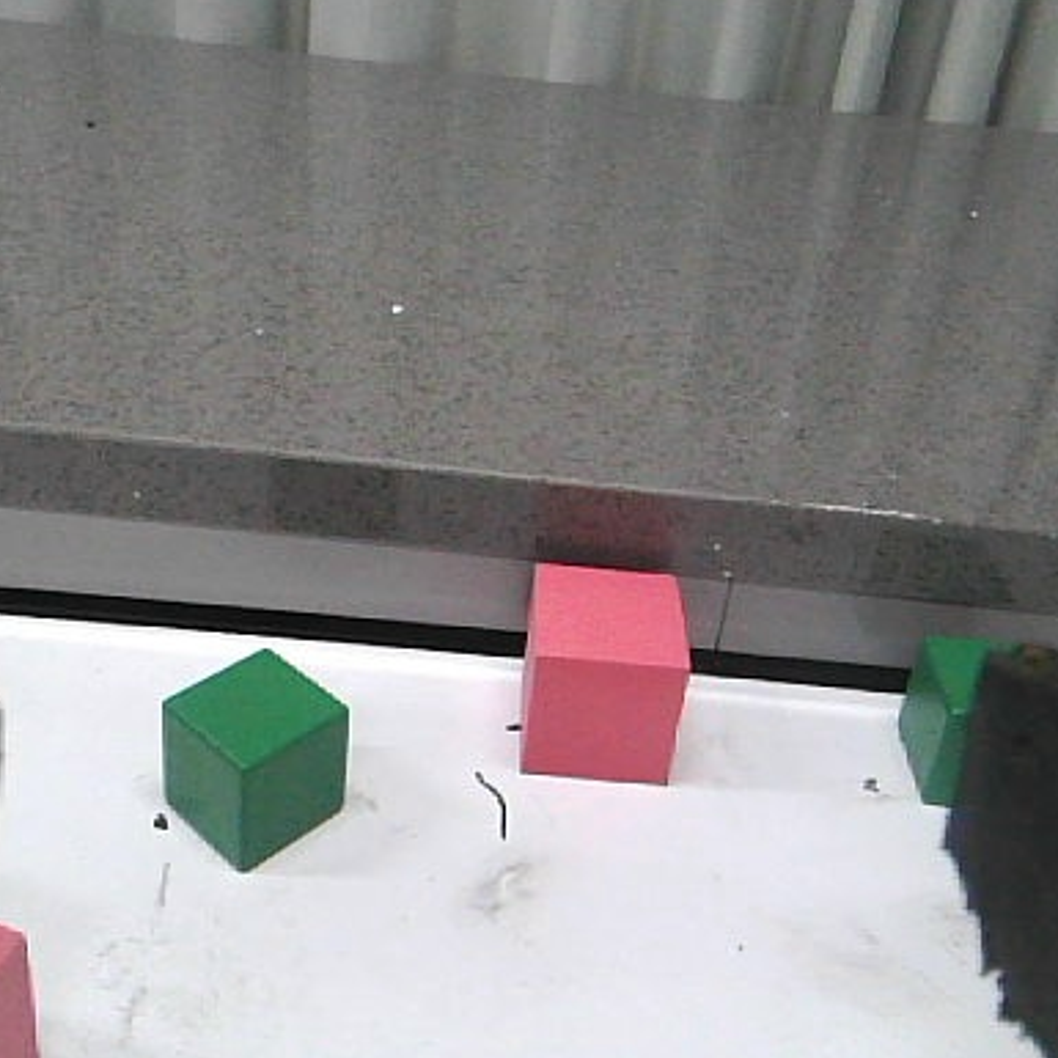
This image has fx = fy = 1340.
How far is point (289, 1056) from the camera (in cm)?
41.7
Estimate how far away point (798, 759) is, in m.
0.553
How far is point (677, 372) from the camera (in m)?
0.645
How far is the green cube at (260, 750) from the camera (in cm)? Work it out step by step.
Physical size ≈ 7.4 cm
Endpoints: (171, 807), (338, 701)
Apparent size = √((338 − 171)² + (807 − 701)²) = 198 px
Depth = focal length × physical size / apparent size = 1340 × 7.4 / 198 = 50.1 cm
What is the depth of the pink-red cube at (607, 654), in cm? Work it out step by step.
Physical size ≈ 7.9 cm
Endpoints: (597, 776), (615, 573)
Apparent size = √((615 − 597)² + (776 − 573)²) = 204 px
Depth = focal length × physical size / apparent size = 1340 × 7.9 / 204 = 51.9 cm
